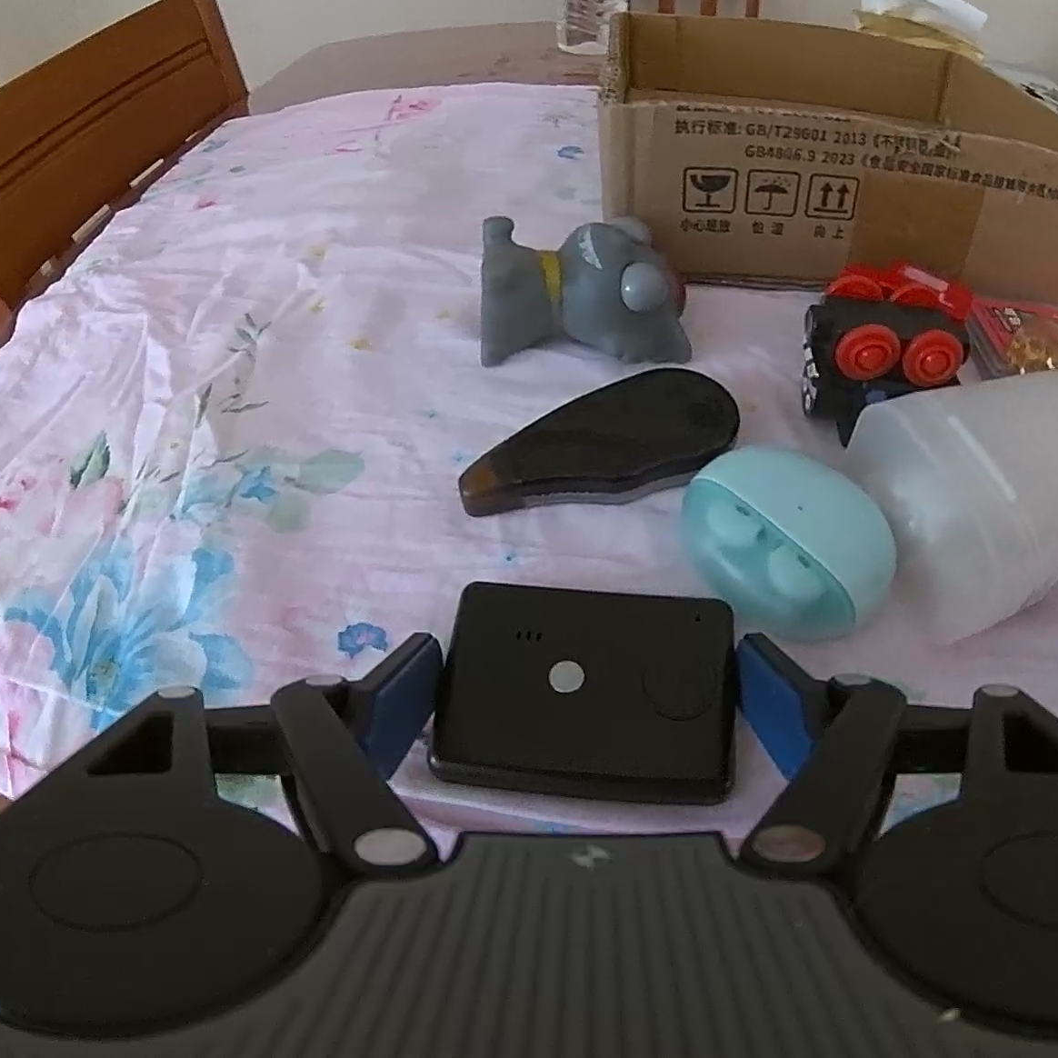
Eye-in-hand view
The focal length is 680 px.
If the image were rotated 180 degrees in its own plane, which side of the white frosted jar would the grey toy be on, left or right? Answer: Right
After rotating this photo by 180 degrees, is the white frosted jar to the left or right of the grey toy? Answer: Left
If pixels are streamed from the bottom row upward, does the white frosted jar arrive before the grey toy? Answer: Yes
If each half of the frame held a separate inventory, which half's inventory, left or right, would be missing the teal egg-shaped case at (x=789, y=554)? Answer: Left
